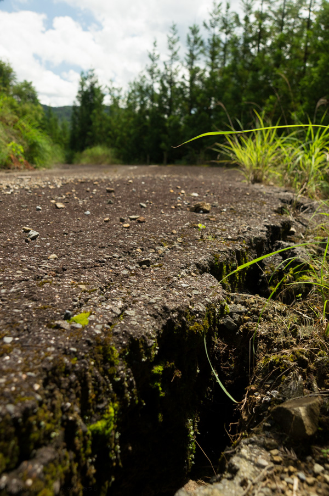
Between the rock located at <298, 417> and the green grass blade located at <265, 256>, the lens is nearest to the rock.
The photo places the surface at <183, 399> at a depth of 685 millimeters.
The distance from the surface at <127, 319> to the green grass blade located at <265, 256> is 274 millimeters.
In the real scene, the rock located at <298, 417> and the surface at <183, 399> are separated by 206 millimeters, point to point.
